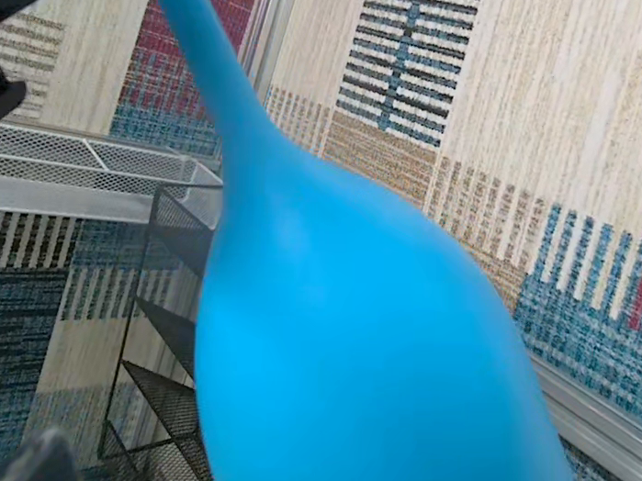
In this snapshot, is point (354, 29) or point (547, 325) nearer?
point (547, 325)

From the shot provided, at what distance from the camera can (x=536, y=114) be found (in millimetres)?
509

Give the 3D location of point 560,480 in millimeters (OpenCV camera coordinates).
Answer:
(47, 43, 127)

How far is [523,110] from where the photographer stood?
51.8 cm

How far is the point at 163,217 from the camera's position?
2.179 ft

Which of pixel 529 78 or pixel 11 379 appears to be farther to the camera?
pixel 11 379

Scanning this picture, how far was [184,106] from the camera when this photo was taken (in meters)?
0.767

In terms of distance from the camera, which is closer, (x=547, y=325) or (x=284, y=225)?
(x=284, y=225)

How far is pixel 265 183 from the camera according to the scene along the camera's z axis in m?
0.111

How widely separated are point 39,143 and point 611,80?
0.544 meters

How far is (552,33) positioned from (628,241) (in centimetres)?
17.2

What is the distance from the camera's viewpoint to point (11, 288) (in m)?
0.728

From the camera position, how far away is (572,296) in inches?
19.46

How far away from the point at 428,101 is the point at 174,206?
0.917ft

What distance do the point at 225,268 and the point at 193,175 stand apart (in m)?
0.668

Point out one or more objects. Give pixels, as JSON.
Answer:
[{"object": "blue wine glass", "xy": [362, 388]}]

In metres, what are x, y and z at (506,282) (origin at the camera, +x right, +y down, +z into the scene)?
(0.162, 0.031, 0.538)

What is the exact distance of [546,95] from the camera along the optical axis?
50.0 cm
